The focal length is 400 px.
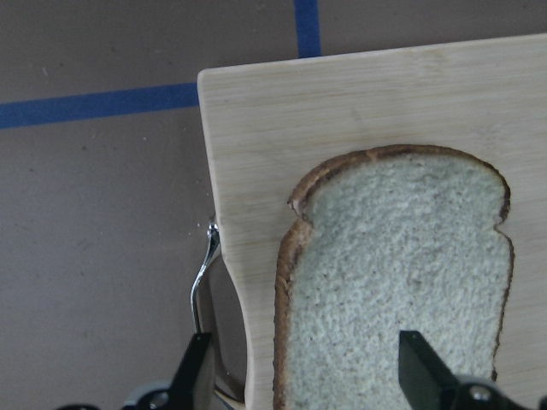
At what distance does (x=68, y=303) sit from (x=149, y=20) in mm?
131

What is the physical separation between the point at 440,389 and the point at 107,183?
0.486 ft

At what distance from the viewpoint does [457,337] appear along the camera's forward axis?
185mm

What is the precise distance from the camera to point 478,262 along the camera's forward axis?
175mm

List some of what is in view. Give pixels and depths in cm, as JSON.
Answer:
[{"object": "bread", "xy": [402, 282], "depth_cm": 17.4}]

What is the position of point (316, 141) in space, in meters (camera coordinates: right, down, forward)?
(0.017, -0.027, 0.166)

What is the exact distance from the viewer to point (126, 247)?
7.13 inches

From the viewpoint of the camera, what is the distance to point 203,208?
7.16 inches

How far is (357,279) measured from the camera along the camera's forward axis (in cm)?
17.1

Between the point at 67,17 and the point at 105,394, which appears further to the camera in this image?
the point at 105,394

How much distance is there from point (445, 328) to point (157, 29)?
0.181m

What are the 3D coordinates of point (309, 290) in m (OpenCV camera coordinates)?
(0.015, 0.037, 0.169)

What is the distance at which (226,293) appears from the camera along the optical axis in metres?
0.192

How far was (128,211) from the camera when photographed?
6.98 inches

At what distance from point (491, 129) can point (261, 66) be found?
10.4 cm

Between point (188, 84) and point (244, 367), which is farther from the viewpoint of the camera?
point (244, 367)

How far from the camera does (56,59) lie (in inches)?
6.26
